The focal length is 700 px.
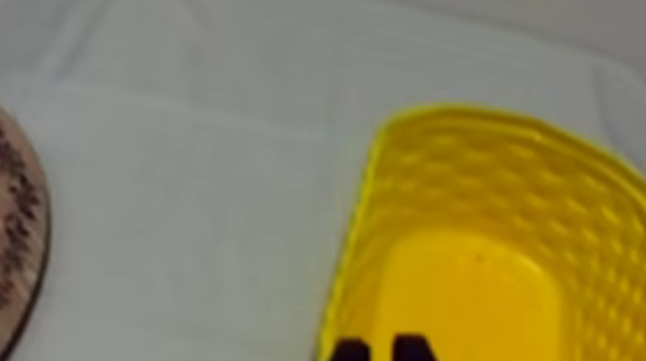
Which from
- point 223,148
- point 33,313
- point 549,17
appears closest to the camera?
point 33,313

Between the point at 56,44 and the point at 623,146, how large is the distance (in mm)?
484

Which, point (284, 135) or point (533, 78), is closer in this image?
point (284, 135)

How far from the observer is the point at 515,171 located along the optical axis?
0.426 meters

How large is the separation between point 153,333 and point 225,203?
0.105 meters

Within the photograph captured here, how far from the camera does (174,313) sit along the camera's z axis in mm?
408

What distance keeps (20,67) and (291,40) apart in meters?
0.227

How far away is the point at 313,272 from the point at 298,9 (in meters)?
0.267

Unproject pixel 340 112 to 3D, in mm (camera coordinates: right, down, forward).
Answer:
(13, -52, 532)

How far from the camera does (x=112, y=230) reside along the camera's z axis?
1.439 ft

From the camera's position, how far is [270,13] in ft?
1.961

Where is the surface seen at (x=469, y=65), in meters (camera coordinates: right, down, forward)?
(0.126, -0.100, 0.590)

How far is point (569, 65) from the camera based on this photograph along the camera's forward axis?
615 mm

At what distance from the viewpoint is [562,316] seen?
432mm

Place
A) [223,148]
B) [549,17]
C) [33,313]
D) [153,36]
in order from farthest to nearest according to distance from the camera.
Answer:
[549,17] → [153,36] → [223,148] → [33,313]

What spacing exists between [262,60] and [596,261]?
0.302 metres

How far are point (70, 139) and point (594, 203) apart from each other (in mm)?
362

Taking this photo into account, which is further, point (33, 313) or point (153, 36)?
point (153, 36)

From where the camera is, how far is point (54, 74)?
520mm

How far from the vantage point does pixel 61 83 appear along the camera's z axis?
1.692 ft

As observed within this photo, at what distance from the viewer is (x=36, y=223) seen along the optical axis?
41.9 centimetres

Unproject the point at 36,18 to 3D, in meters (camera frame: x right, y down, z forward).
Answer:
(-0.251, -0.139, 0.560)

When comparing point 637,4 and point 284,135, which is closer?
point 284,135
